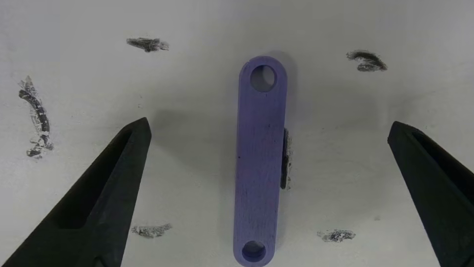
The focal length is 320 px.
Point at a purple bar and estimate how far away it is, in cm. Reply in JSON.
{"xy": [259, 164], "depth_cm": 12.7}
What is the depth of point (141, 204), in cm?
13.7
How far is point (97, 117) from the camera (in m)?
0.129
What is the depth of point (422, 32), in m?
0.124
